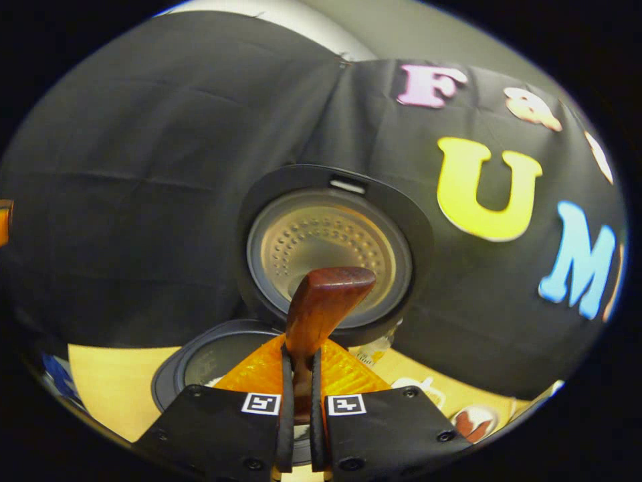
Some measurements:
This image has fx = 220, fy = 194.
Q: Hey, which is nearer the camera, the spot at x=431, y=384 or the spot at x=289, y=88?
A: the spot at x=431, y=384
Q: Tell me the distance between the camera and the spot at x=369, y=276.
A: around 3 inches
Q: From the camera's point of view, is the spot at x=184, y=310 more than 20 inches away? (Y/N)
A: Y
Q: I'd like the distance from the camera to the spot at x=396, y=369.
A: around 18 inches
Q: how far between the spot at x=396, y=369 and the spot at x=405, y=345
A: around 6 inches
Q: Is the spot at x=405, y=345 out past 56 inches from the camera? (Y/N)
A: N
